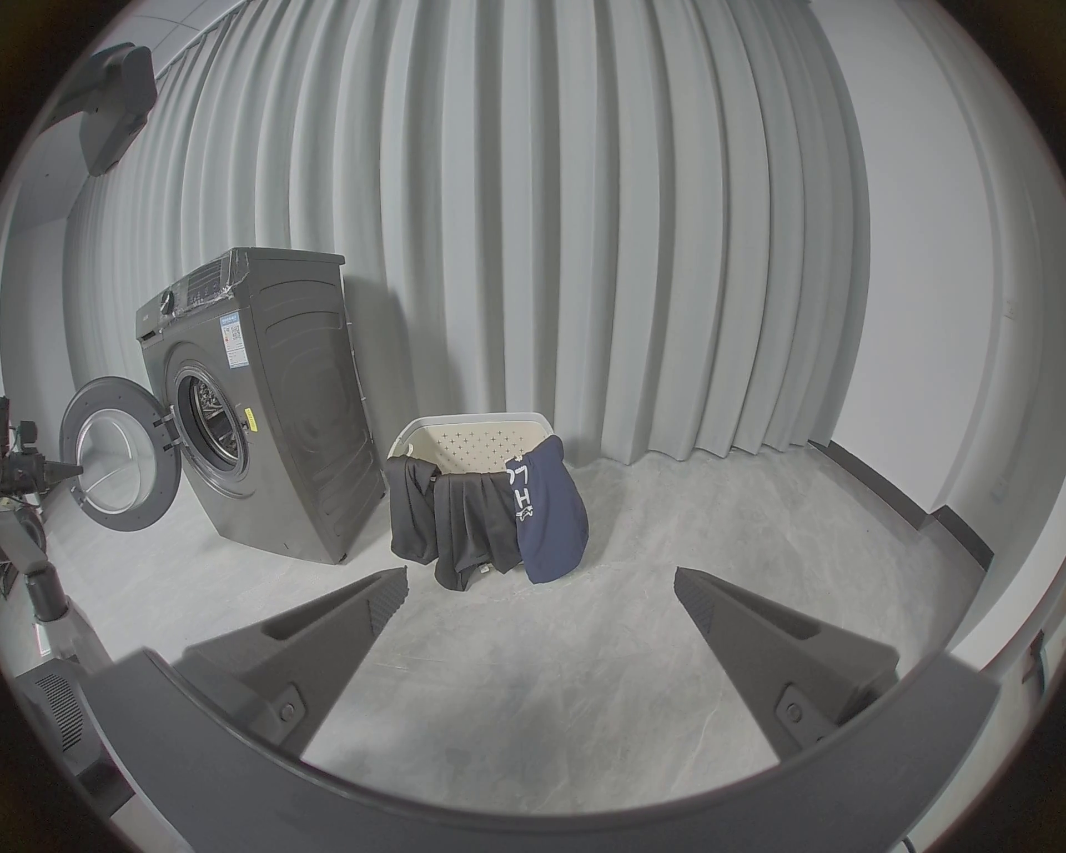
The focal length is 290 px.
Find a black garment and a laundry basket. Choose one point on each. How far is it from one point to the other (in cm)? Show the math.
Black garment: at (472, 505), depth ~ 59.4 cm
Laundry basket: at (457, 442), depth ~ 82.7 cm
Difference in the image plane ~ 15.1 cm
Depth difference = 82.7 - 59.4 = 23.3 cm
Distance = sqrt(difference in the image plane**2 + depth difference**2) = sqrt(15.1**2 + 23.3**2) = 27.8 cm
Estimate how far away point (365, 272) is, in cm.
83.0
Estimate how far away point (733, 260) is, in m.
0.866
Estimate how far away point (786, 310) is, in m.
0.897
